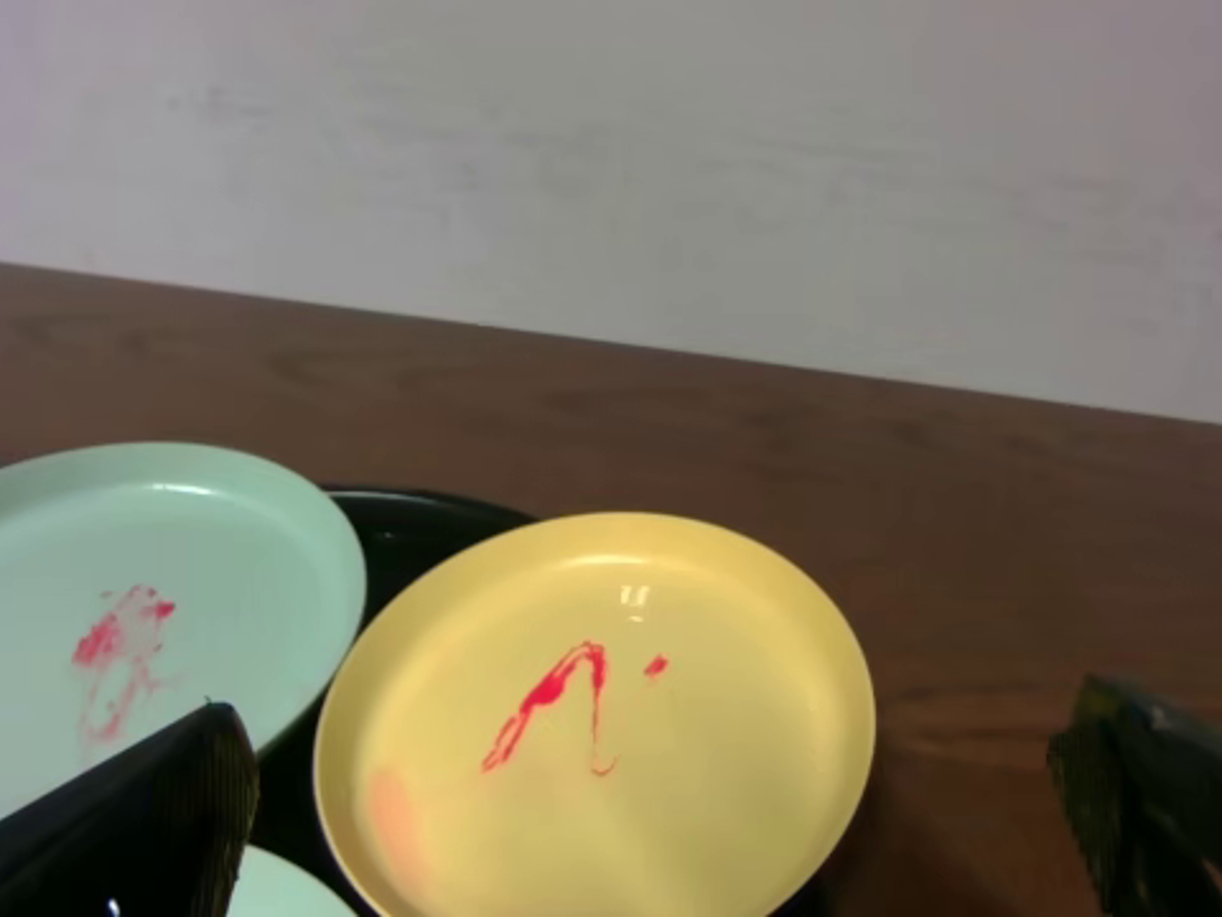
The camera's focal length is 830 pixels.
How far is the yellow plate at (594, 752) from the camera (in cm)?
27.6
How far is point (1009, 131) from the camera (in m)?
0.522
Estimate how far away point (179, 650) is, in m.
0.309
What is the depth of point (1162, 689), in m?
0.354
